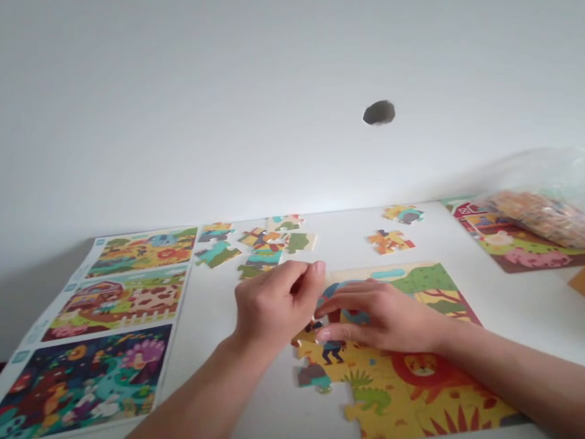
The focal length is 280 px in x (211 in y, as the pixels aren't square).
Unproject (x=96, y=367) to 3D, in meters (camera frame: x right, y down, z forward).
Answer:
(-0.208, 0.212, 0.330)

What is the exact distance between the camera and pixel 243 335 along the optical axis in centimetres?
24.9

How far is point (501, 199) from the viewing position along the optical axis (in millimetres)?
416

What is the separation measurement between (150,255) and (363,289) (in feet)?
1.214

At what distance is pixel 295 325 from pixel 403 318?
0.097 meters

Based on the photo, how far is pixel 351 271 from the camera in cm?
38.2

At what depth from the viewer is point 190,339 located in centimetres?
33.5

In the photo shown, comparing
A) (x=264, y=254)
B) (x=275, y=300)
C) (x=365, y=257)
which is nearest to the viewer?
(x=275, y=300)

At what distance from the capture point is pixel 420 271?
358mm

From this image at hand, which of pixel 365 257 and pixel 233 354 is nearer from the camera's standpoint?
pixel 233 354

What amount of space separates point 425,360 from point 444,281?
5.16 inches

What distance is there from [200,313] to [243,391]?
0.512 ft

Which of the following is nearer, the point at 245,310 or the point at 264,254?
the point at 245,310

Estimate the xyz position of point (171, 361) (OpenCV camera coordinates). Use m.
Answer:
(-0.128, 0.201, 0.316)

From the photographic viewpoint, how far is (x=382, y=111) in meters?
0.394

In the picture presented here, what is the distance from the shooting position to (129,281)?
1.444 feet

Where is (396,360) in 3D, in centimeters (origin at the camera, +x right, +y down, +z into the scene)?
(10.5, 18.8, 26.3)

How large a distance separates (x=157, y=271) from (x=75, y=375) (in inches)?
6.81

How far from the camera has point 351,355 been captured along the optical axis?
0.916 feet

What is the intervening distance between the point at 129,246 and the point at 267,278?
1.225 feet

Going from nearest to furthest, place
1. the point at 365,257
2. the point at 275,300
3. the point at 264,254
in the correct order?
1. the point at 275,300
2. the point at 365,257
3. the point at 264,254

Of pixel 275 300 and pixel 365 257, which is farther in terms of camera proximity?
pixel 365 257

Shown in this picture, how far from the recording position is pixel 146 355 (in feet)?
1.083
